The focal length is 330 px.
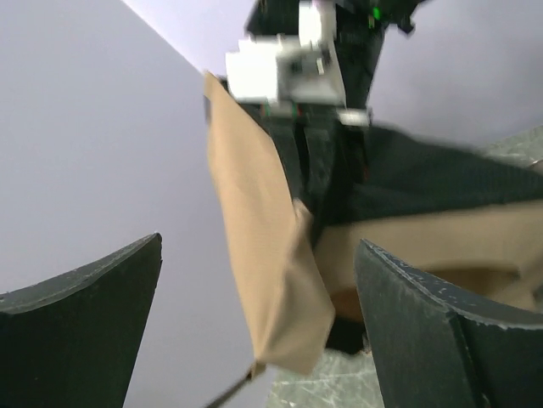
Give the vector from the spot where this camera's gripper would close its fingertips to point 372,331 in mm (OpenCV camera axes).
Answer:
(43, 28, -27)

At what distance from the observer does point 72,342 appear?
0.083 meters

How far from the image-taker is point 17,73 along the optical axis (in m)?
0.644

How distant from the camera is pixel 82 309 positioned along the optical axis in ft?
0.286

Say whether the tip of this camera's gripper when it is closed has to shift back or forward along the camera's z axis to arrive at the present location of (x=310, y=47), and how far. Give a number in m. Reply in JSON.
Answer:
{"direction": "forward", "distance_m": 0.038}

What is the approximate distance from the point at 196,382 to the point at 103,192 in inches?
17.62

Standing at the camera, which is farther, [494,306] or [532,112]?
[532,112]

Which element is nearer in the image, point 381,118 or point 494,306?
point 494,306

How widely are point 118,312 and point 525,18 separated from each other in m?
0.769

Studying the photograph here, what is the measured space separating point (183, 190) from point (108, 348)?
0.728 meters

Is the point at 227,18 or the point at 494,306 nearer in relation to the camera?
the point at 494,306

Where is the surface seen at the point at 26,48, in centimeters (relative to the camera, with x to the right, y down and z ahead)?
(-49.4, -32.0, 66.6)

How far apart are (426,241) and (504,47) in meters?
0.548

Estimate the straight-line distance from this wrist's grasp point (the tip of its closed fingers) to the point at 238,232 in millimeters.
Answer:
136

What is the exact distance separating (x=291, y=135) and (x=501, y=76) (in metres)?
0.642

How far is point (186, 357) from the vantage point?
0.706 meters

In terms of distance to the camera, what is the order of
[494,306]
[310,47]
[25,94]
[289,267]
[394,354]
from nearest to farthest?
[494,306] < [394,354] < [310,47] < [289,267] < [25,94]

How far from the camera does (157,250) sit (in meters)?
0.146

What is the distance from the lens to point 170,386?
0.672 metres

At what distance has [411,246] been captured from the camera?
0.976ft

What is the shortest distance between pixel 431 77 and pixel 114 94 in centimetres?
70.4

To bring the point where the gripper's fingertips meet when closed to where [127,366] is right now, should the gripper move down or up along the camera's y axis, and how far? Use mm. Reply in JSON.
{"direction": "down", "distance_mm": 39}

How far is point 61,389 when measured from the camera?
0.262 ft

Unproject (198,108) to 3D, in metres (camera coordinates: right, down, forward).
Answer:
(-0.192, -0.263, 0.893)

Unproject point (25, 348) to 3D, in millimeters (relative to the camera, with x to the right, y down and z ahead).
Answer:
(-50, 29, 67)

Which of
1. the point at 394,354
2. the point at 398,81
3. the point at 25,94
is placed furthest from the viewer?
the point at 398,81

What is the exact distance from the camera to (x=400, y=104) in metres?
0.778
